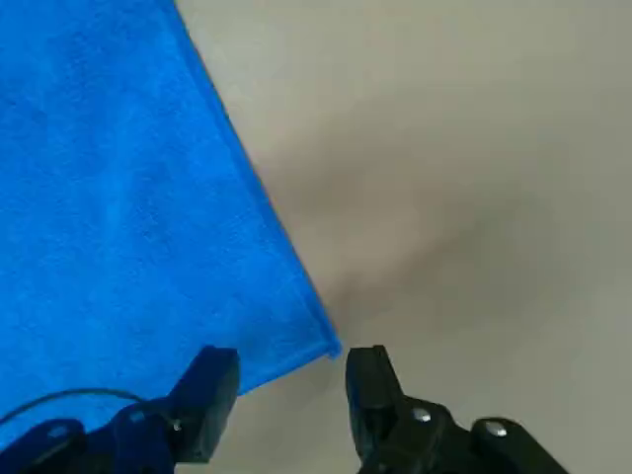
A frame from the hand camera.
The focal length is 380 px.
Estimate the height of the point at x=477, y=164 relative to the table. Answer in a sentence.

Its height is 0.0 centimetres.

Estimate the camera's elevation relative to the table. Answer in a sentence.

It's 16.6 centimetres up.

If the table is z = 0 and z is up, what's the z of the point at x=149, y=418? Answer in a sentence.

It's 8.6 centimetres up.

